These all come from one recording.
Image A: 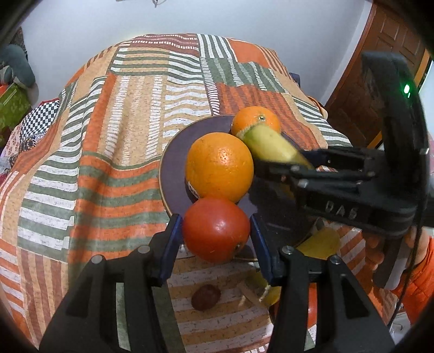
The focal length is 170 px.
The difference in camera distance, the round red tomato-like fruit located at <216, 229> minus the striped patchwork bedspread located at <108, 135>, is -7.2 cm.
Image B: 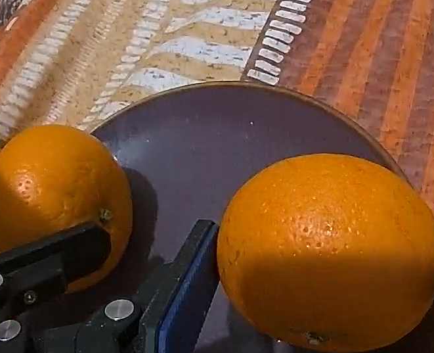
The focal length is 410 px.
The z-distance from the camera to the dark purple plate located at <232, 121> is 17.6 cm.
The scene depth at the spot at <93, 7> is 26.6 cm.
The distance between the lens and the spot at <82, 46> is 26.1 cm.
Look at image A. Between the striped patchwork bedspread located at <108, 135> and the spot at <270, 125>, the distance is 19.8 cm.
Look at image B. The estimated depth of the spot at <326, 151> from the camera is 15.0 cm.
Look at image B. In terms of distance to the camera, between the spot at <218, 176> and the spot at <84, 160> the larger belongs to the spot at <218, 176>.
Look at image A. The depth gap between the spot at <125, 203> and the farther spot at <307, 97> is 26.7 cm.
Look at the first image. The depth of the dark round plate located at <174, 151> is 18.3 cm.
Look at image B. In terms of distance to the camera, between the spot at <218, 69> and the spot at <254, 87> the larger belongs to the spot at <218, 69>.
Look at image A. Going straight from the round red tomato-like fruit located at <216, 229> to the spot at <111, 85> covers 27.9 cm.
